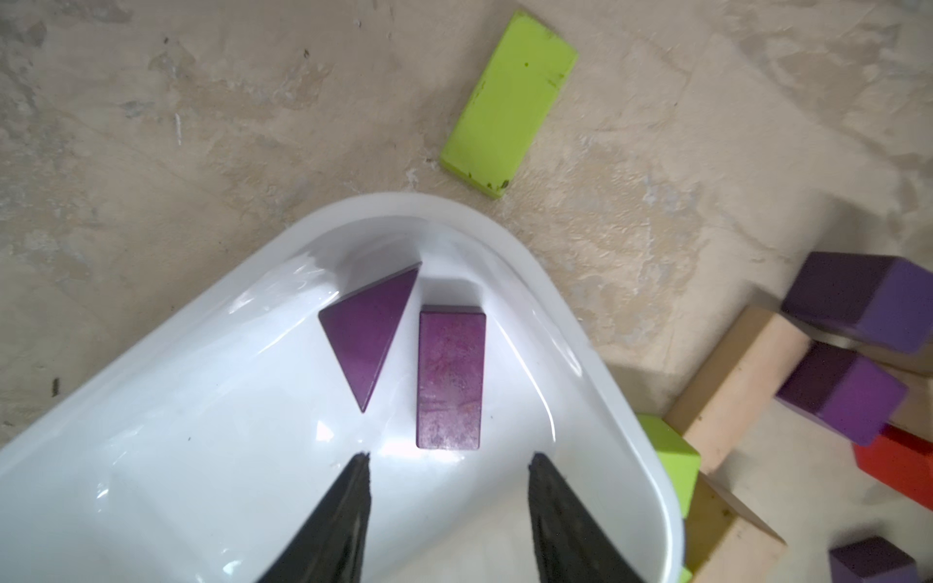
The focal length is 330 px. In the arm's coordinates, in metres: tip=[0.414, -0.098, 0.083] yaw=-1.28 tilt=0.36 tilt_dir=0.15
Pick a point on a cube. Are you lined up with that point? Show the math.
Cube: pixel (837, 389)
Spot straight below the gripper: (446, 394)
Offset right in the image ≈ 0.161 m
Offset up in the image ≈ 0.004 m
Image right, in the arm's axes = (cos(yaw), sin(yaw)) = (cos(-1.28), sin(-1.28)) = (0.287, -0.958)
Image up, in the arm's axes = (-sin(yaw), cos(yaw)) = (0.958, 0.287)
Move = offset right × image right + offset up × image up = 0.161 × (0.287, -0.958) + 0.004 × (0.958, 0.287) = (0.050, -0.153) m
Target = tip + move = (0.414, -0.098) + (0.050, -0.153) = (0.464, -0.251) m
Length of the move = √(0.050² + (-0.153)²) = 0.161 m
Lined up (within 0.02 m)? 0.161 ≥ 0.02, so no
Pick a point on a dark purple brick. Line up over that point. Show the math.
Dark purple brick: pixel (452, 336)
Spot straight below the gripper: (446, 394)
Offset right in the image ≈ 0.002 m
Offset up in the image ≈ 0.024 m
Image right, in the arm's axes = (cos(yaw), sin(yaw)) = (cos(-1.28), sin(-1.28)) = (0.287, -0.958)
Image up, in the arm's axes = (-sin(yaw), cos(yaw)) = (0.958, 0.287)
Move = offset right × image right + offset up × image up = 0.002 × (0.287, -0.958) + 0.024 × (0.958, 0.287) = (0.024, 0.005) m
Target = tip + move = (0.414, -0.098) + (0.024, 0.005) = (0.438, -0.093) m
Length of the move = √(0.024² + 0.005²) = 0.025 m
Already lined up (within 0.02 m)? 0.025 ≥ 0.02, so no
